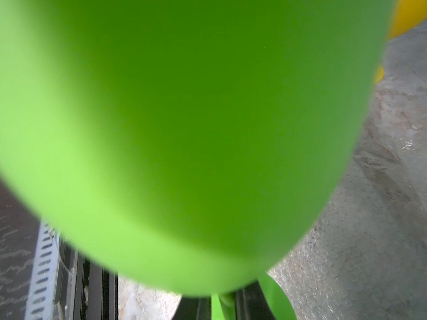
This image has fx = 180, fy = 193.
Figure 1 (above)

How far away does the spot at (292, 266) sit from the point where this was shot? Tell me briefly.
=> 23.0 centimetres from the camera.
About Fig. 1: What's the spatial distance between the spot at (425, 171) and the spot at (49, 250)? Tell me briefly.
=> Straight line: 57.2 centimetres.
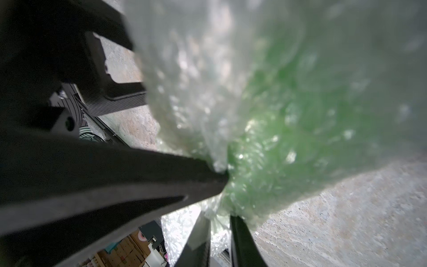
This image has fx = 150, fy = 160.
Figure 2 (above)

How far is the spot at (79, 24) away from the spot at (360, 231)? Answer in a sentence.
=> My estimate is 22.0 centimetres.
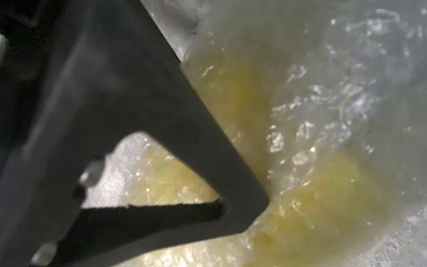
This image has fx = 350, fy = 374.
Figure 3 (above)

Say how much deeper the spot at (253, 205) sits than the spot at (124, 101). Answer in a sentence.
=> I'd say 5.1 centimetres.
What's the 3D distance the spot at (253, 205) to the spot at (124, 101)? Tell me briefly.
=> Best guess: 6.4 centimetres.
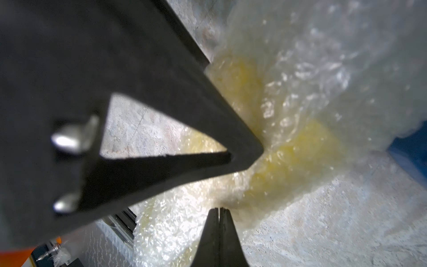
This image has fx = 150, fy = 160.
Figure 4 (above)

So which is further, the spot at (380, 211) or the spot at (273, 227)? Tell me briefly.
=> Probably the spot at (273, 227).
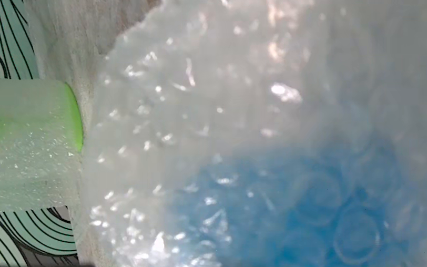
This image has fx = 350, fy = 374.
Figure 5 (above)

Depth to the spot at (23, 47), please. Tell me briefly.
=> About 66.4 centimetres from the camera.
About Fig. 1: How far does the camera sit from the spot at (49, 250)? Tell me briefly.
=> Depth: 28.6 centimetres.
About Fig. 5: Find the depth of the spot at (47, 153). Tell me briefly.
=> About 45.1 centimetres from the camera.
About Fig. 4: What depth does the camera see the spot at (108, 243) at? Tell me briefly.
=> Looks like 35.0 centimetres.
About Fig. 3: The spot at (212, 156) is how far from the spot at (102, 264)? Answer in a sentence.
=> That's roughly 3.8 centimetres.
